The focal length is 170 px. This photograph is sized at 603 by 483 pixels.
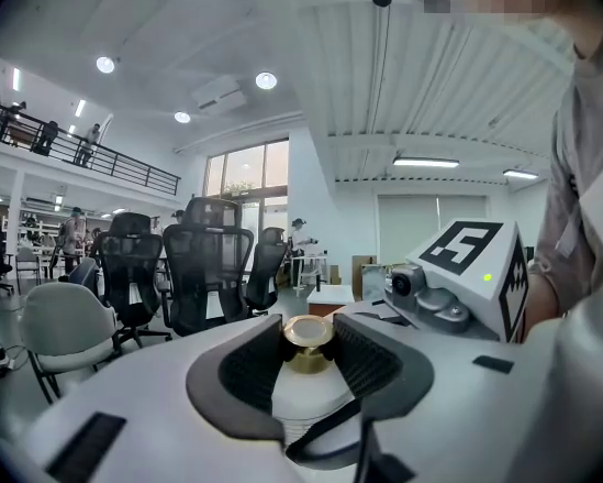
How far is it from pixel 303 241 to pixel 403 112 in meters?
3.013

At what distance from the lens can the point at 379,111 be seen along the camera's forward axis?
1.623m

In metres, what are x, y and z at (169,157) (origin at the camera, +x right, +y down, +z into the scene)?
(-5.012, -3.104, 4.945)

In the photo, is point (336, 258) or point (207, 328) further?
point (336, 258)

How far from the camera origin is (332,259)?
4.132m

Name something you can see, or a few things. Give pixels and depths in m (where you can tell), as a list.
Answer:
- bottle [309,397]
- gold cap [309,335]: 0.093 m

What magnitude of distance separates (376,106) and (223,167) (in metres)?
5.459

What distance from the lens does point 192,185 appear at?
5.338 m

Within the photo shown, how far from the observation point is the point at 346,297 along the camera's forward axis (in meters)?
1.457

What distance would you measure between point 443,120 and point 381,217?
2661mm

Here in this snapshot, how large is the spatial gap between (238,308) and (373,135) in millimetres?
2729

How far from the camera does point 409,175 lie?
3.465 metres

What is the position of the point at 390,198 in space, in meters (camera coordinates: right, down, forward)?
(2.319, -1.116, 3.925)

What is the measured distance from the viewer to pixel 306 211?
4.325 metres

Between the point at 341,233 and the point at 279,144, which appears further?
the point at 279,144

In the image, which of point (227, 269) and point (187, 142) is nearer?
point (227, 269)

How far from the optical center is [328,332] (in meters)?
0.094

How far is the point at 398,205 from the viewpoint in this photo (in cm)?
387.6
